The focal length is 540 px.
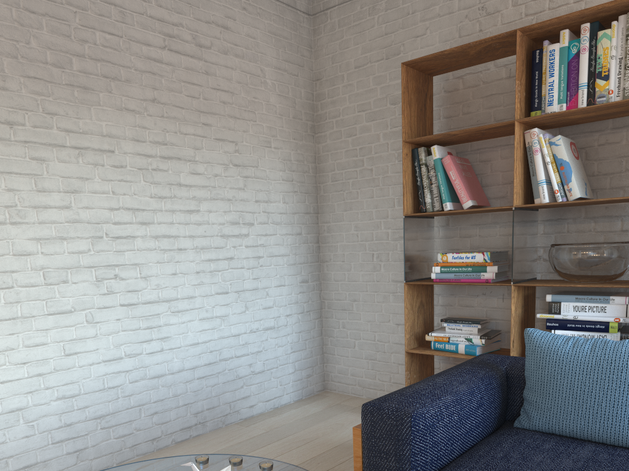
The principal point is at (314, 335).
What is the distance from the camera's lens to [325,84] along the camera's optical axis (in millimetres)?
3916

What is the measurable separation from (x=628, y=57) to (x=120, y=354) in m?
2.89

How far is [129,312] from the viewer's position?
2.99 metres

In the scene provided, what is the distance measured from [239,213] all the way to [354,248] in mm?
913

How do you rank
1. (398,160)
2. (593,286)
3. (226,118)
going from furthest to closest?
(398,160), (226,118), (593,286)

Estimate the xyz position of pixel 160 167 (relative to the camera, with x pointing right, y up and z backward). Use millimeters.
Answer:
(-883, 959, -3062)

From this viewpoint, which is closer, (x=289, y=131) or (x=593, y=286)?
(x=593, y=286)

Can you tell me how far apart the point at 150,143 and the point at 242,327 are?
50.4 inches

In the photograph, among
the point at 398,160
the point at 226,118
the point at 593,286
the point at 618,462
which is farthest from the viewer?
the point at 398,160

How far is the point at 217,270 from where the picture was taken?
343 centimetres

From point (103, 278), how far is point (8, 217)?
1.75 feet

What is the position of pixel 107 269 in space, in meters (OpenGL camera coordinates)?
(-1.11, 0.35, -2.87)

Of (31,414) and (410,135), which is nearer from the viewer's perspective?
(31,414)

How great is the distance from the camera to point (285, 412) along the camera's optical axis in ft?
12.6

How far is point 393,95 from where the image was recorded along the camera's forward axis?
11.7 feet

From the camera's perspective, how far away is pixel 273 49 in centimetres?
365

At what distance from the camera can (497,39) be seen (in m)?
2.73

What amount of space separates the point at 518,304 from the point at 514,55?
1.43 meters

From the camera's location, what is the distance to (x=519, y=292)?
2.89m

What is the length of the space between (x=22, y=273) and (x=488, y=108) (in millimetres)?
2713

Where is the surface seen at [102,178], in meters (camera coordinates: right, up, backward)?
(-1.11, 0.82, -2.81)

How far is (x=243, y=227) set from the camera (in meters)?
3.57

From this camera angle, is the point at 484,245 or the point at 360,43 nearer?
the point at 484,245
